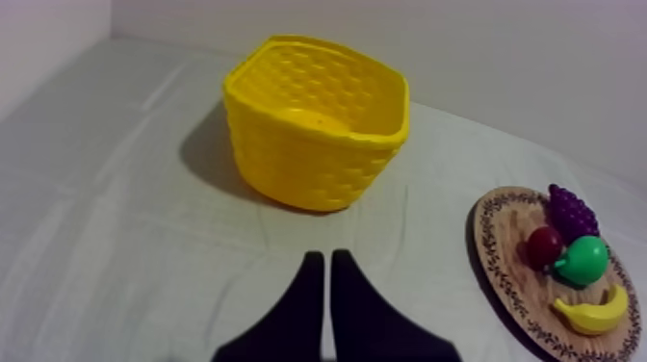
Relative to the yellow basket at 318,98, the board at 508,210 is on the right in the image.
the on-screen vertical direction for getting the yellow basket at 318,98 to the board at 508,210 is down
